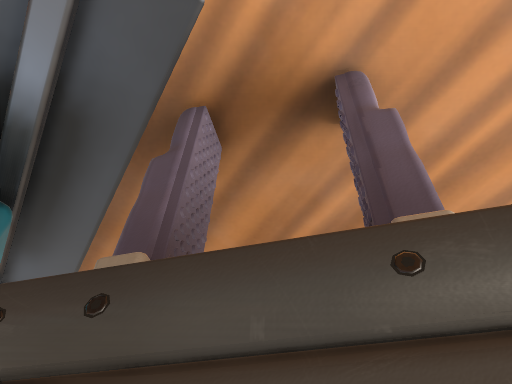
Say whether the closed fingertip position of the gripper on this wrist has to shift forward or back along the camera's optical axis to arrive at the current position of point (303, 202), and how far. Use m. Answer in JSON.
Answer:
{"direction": "forward", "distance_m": 0.028}

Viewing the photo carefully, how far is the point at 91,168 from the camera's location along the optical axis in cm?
16.8

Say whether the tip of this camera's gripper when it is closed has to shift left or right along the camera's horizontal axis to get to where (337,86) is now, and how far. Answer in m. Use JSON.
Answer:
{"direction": "right", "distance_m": 0.020}

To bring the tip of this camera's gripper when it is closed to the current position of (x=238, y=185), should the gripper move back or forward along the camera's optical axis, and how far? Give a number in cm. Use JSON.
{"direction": "forward", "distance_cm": 2.3}

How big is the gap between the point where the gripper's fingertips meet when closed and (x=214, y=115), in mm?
22

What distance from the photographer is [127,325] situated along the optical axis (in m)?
0.06

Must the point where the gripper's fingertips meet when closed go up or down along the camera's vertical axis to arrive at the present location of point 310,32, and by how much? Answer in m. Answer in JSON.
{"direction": "up", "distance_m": 0.023}

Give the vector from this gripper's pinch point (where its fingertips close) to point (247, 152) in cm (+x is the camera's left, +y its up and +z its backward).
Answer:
(1.0, -1.3, -1.2)

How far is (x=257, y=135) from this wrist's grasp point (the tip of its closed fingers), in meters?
0.01

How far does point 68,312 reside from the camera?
6.9 centimetres

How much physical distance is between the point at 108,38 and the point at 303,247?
0.348 feet

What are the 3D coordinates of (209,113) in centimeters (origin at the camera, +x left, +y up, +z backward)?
(1.7, 2.9, -15.1)

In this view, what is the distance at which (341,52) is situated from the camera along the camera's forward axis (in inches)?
5.30

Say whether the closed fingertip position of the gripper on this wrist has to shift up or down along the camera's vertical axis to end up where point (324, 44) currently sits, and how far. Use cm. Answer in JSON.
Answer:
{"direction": "up", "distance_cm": 2.0}

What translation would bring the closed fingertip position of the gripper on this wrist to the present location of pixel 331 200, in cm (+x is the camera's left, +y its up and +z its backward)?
(-2.6, -3.3, -2.6)

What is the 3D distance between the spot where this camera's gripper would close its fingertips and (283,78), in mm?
14

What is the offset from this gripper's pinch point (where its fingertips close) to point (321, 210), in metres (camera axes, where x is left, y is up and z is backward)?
(-0.022, -0.037, -0.030)

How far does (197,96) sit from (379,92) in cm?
6.5

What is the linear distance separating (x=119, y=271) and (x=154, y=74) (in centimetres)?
8.8

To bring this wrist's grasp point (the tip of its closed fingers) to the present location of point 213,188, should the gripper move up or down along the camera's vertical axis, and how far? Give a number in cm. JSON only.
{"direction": "down", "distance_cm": 2.8}
